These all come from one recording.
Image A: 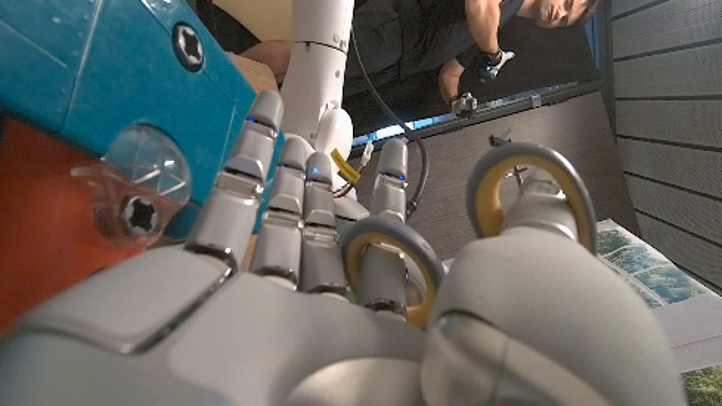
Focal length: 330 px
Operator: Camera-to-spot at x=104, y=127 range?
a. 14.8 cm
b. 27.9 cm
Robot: a
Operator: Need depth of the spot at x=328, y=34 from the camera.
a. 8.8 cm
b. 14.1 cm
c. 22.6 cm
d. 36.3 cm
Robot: d
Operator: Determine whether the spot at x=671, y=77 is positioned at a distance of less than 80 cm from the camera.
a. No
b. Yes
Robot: a
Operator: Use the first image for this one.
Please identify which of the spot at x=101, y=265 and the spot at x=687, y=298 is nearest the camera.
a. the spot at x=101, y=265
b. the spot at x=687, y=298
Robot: a
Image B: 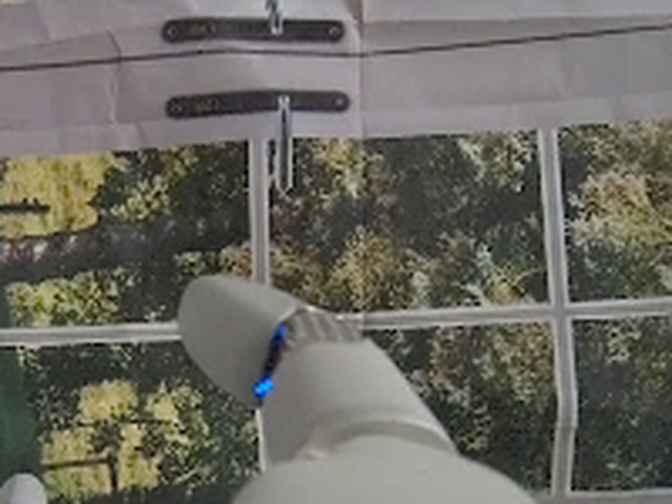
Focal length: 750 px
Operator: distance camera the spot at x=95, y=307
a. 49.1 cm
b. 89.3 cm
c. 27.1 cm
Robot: a
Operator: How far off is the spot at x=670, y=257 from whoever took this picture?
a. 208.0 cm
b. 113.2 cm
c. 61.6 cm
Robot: c
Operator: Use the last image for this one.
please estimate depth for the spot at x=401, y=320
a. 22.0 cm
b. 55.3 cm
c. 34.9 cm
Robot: b
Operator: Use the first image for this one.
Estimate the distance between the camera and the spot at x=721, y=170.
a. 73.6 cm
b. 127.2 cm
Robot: b
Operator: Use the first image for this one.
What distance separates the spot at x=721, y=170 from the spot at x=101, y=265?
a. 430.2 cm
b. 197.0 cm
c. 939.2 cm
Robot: b
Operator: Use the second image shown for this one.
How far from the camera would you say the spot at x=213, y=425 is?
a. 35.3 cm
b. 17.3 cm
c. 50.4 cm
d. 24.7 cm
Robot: c
